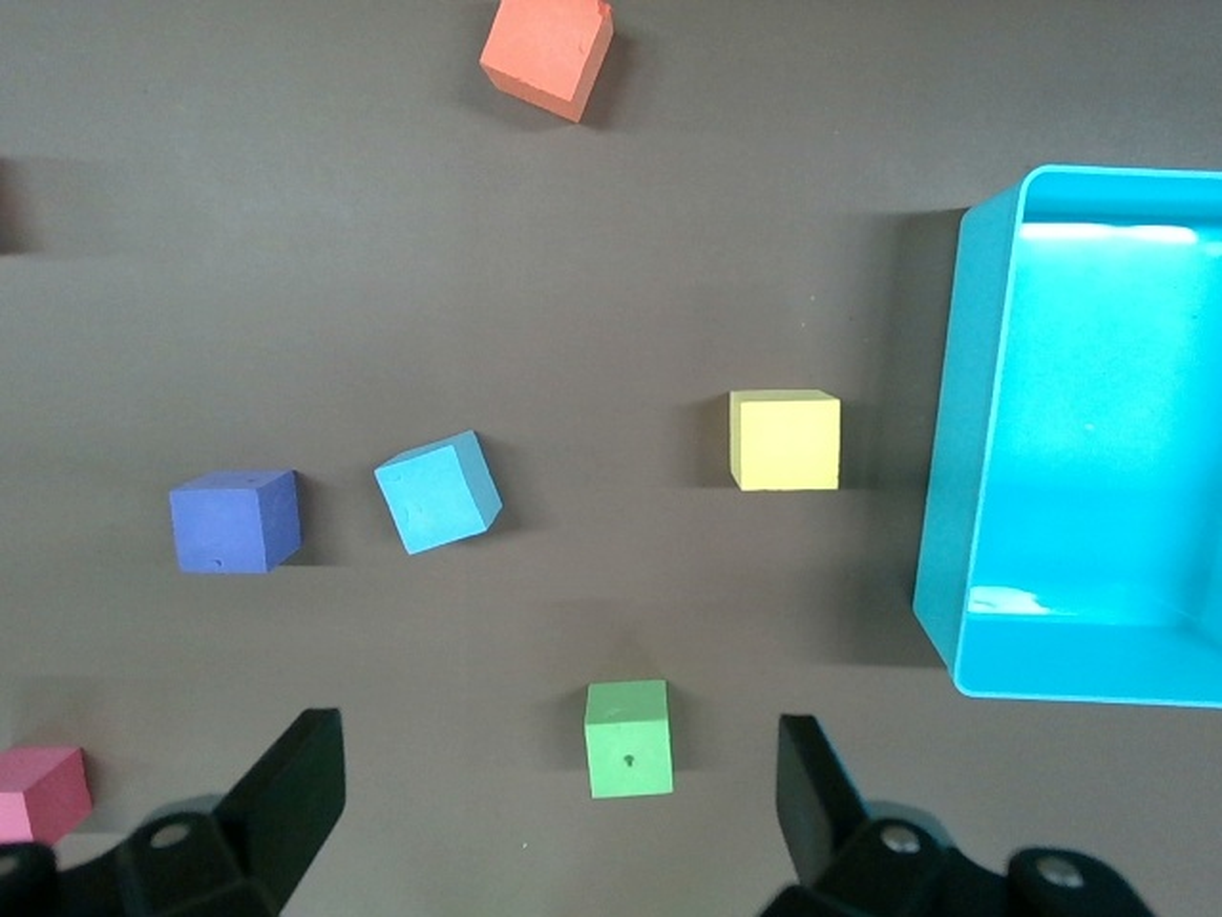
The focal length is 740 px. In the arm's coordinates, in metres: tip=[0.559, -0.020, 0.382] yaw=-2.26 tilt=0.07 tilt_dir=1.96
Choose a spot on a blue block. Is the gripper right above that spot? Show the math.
Blue block: pixel (440, 488)
Going straight down, the gripper lands at: (614, 447)
Gap right in the picture ~ -0.115 m
Gap up in the picture ~ -0.017 m
Picture right, in the arm's axes = (cos(yaw), sin(yaw)) = (cos(-2.26), sin(-2.26)) = (-0.636, -0.772)
Picture up, in the arm's axes = (-sin(yaw), cos(yaw)) = (0.772, -0.636)
Move = gap right * picture right + gap up * picture up = -0.115 * (-0.636, -0.772) + (-0.017) * (0.772, -0.636) = (0.060, 0.100) m
Goal = tip + move = (0.559, -0.020) + (0.060, 0.100) = (0.619, 0.080) m
Distance to move = sqrt(0.060**2 + 0.100**2) = 0.117 m
Lined up (within 0.02 m)? 0.117 >= 0.02, so no
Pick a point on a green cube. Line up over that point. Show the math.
Green cube: pixel (625, 711)
Going straight down, the gripper lands at: (614, 447)
Gap right in the picture ~ 0.006 m
Gap up in the picture ~ -0.192 m
Picture right, in the arm's axes = (cos(yaw), sin(yaw)) = (cos(-2.26), sin(-2.26)) = (-0.636, -0.772)
Picture up, in the arm's axes = (-sin(yaw), cos(yaw)) = (0.772, -0.636)
Move = gap right * picture right + gap up * picture up = 0.006 * (-0.636, -0.772) + (-0.192) * (0.772, -0.636) = (-0.152, 0.117) m
Goal = tip + move = (0.559, -0.020) + (-0.152, 0.117) = (0.407, 0.097) m
Distance to move = sqrt((-0.152)**2 + 0.117**2) = 0.192 m
Already lined up (within 0.02 m)? 0.192 >= 0.02, so no
